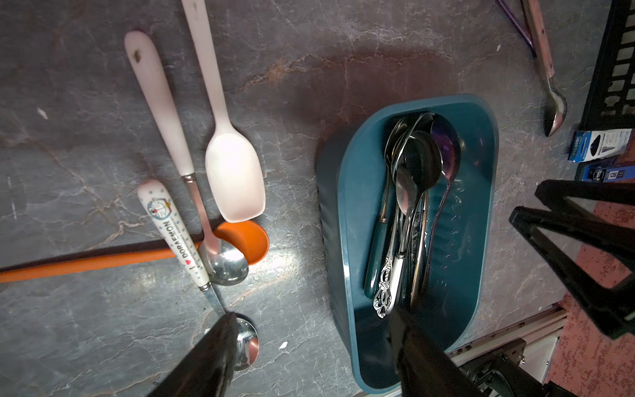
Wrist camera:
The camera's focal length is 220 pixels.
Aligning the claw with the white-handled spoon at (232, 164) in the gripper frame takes 0.061 m left and 0.034 m up.
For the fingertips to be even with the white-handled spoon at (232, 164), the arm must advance 0.095 m.
